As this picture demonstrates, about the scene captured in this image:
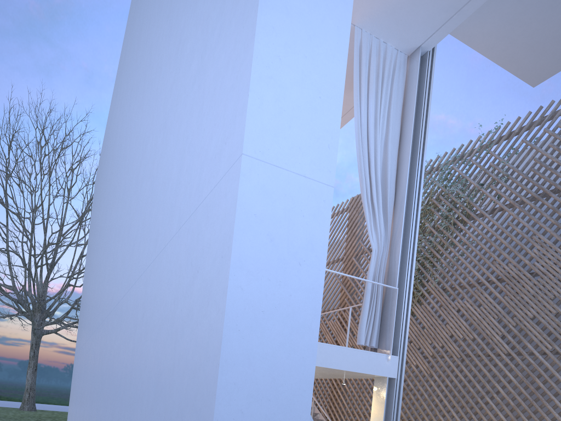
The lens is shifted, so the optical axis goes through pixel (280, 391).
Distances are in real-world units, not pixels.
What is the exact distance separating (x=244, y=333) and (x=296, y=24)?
1.89 ft

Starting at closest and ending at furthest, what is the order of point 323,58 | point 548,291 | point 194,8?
point 323,58, point 194,8, point 548,291

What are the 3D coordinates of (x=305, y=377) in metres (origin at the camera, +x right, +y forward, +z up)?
(0.05, 0.85, 0.03)

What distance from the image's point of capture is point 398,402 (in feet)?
11.2

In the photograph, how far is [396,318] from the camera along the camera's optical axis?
3.43m

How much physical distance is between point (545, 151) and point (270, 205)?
4.87 m

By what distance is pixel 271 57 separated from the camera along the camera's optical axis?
805 mm

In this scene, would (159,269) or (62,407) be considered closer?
(159,269)

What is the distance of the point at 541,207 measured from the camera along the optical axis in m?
4.38

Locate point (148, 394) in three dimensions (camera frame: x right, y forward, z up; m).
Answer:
(-0.39, 1.33, -0.01)

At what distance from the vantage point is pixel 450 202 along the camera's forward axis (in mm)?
5286

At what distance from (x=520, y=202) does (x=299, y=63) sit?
15.2 feet

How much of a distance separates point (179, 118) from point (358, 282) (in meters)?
5.31

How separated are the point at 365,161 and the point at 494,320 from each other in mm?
2245

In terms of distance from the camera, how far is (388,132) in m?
3.41

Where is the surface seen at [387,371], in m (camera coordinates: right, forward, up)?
(0.79, 3.33, 0.15)

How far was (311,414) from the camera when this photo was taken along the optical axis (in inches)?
265

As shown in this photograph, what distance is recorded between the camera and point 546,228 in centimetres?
425

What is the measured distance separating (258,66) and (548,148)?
15.8ft

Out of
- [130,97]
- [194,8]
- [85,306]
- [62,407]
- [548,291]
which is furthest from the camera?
[62,407]

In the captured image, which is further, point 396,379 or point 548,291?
point 548,291

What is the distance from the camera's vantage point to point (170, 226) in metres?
1.30
